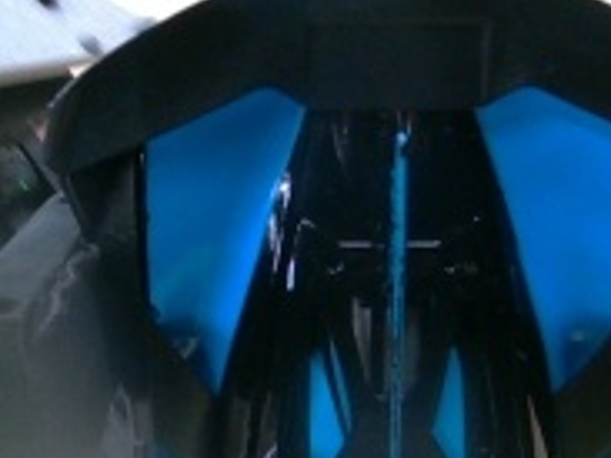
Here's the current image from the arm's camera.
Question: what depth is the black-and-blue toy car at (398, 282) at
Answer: 7.6 centimeters

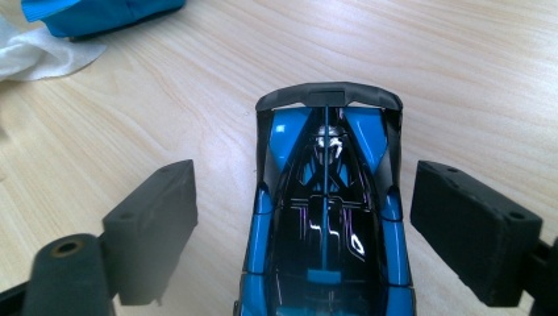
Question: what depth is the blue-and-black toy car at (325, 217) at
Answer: 9.6 centimeters

